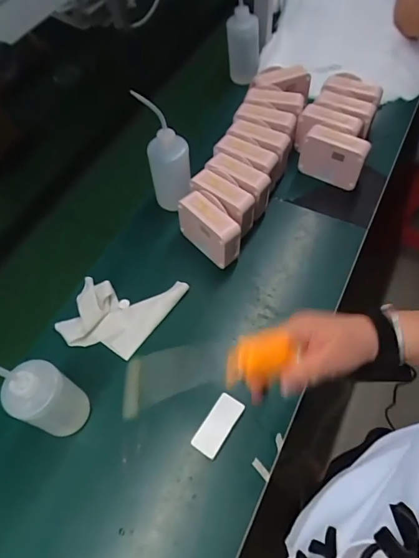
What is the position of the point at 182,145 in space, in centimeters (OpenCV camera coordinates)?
(-4.8, -23.8, 72.3)

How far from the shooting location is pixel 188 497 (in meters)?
0.570

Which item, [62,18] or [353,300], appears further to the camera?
[353,300]

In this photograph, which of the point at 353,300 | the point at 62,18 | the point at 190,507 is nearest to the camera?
the point at 190,507

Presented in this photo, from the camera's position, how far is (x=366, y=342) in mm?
416

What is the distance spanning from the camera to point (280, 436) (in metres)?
0.604

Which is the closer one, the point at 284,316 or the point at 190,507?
the point at 190,507

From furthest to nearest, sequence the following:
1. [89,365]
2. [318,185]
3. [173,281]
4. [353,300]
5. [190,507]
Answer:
[353,300]
[318,185]
[173,281]
[89,365]
[190,507]

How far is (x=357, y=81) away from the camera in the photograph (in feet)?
2.763

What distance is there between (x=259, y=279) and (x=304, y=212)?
7.17 inches

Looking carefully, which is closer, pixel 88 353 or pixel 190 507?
pixel 190 507

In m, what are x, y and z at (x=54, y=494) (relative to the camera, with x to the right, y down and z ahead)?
(-0.238, 0.331, 0.625)

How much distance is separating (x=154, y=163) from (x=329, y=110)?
36.4cm

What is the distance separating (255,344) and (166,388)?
13.15 inches

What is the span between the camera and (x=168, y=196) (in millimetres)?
787

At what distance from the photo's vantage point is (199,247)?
30.15 inches

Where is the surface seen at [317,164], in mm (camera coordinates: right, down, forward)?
(213, -227, 802)

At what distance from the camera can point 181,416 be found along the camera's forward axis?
633mm

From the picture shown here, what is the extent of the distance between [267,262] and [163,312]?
8.53 inches

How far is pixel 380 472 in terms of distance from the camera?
32.8 cm

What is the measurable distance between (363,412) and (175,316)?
589mm

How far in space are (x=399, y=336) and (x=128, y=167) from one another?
1.880ft

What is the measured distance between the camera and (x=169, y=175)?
0.743 metres
